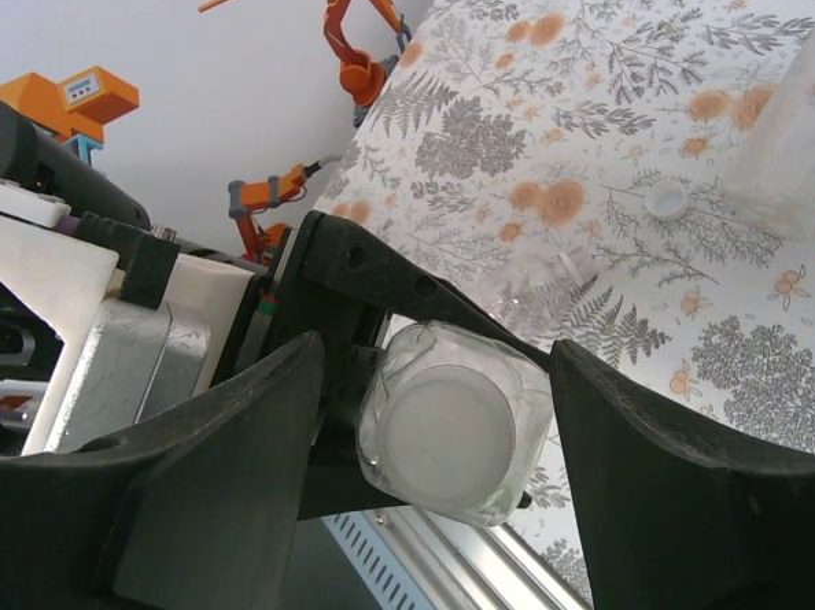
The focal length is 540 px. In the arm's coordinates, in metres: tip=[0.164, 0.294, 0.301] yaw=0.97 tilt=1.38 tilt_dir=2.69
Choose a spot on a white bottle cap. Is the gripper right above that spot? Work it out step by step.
White bottle cap: at (446, 435)
Where the gripper would land: (464, 360)
Offset right in the image: about 0.012 m, ignoring height (the point only appears left of the landing spot because of the viewpoint)
Offset up in the image: about -0.026 m
Image right, in the arm's axes = (cos(yaw), sin(yaw)) = (cos(0.97), sin(0.97)) = (0.565, 0.825)
Image up, in the arm's axes = (-sin(yaw), cos(yaw)) = (-0.825, 0.565)
Move = offset right * image right + offset up * image up = 0.012 * (0.565, 0.825) + (-0.026) * (-0.825, 0.565) = (0.028, -0.005) m
New position = tip + move = (0.164, 0.294) + (0.028, -0.005) = (0.192, 0.289) m
Length of the move = sqrt(0.028^2 + (-0.005)^2) = 0.028 m
Lined up (within 0.02 m)? 0.028 >= 0.02, so no
